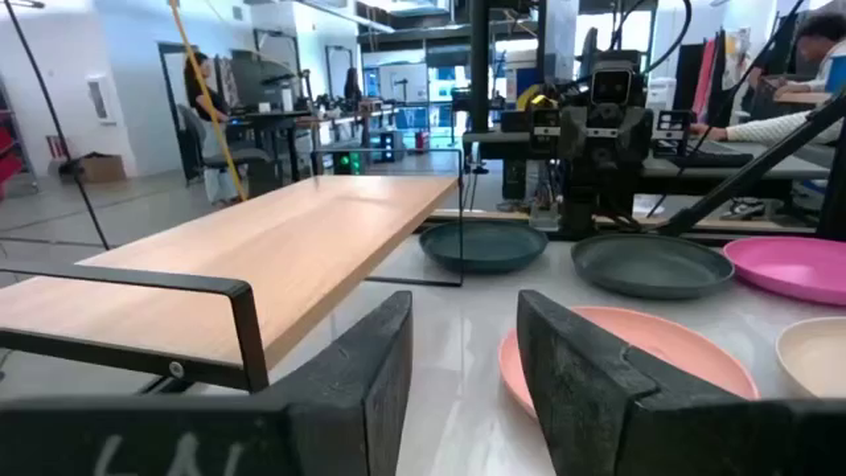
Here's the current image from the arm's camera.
Question: For alignment with the salmon pink plate at [648, 331], how should the TCP move across and up or down in its own frame? Tell me briefly.
Answer: Move 0.200 m to the right and 0.162 m down.

Question: Along the approach direction, how far must the gripper still advance to reach the salmon pink plate at [648, 331]? Tell me briefly.
Answer: Roughly 0.256 m ahead of the tips.

